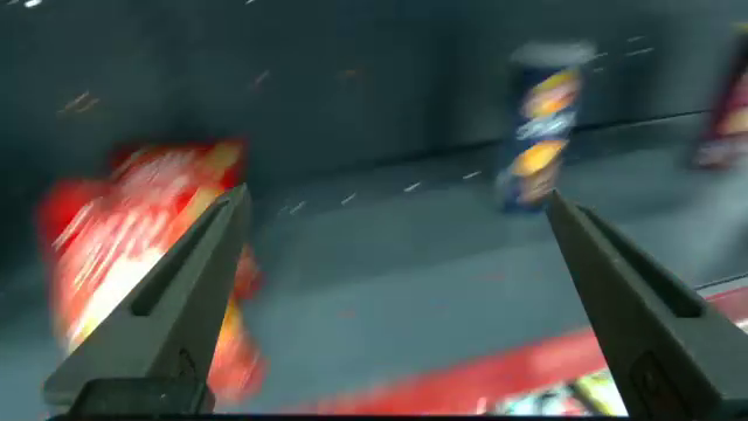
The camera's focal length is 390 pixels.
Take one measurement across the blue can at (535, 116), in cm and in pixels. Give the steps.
True size ≈ 19.8 cm
Endpoints: (509, 209), (556, 44)
Size in the image = √((556 − 509)² + (209 − 44)²) = 172 px
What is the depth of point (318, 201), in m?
0.529
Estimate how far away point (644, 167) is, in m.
0.604
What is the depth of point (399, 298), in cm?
39.0
